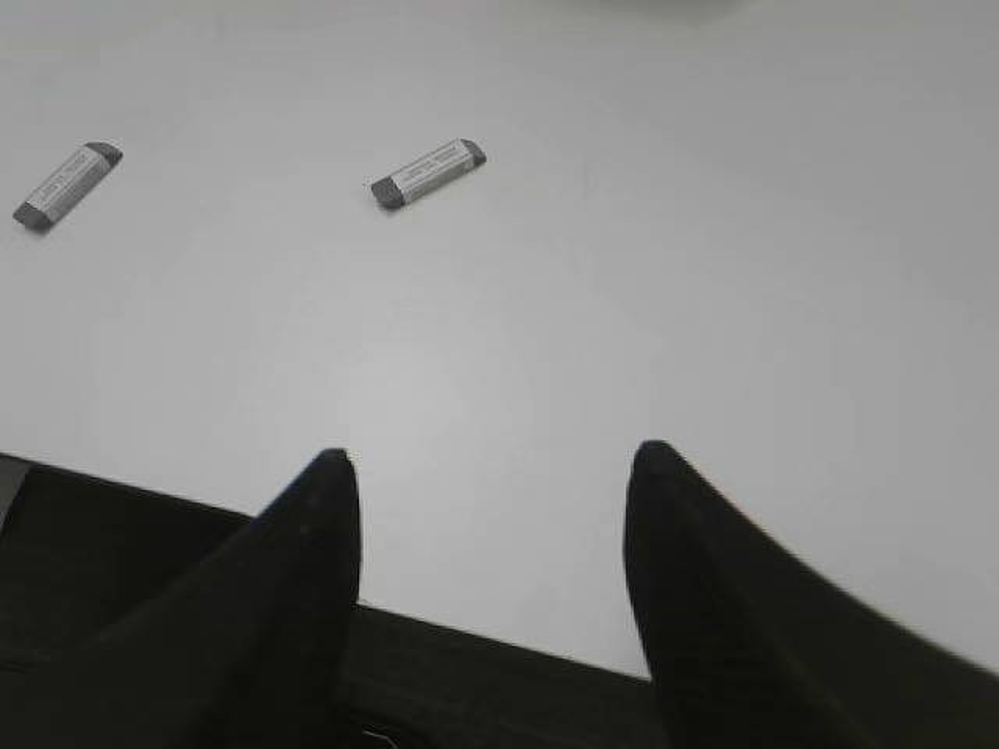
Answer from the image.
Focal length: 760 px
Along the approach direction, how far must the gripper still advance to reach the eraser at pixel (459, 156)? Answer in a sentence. For the fingertips to be even with the eraser at pixel (459, 156), the arm must advance 31.1 centimetres.
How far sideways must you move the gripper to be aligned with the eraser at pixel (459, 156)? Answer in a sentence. Centering the tool tip on the eraser at pixel (459, 156) calls for a sideways translation of 1.3 centimetres left.
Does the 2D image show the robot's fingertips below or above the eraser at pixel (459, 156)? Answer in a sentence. The robot's fingertips appear below the eraser at pixel (459, 156) in the 2D image.
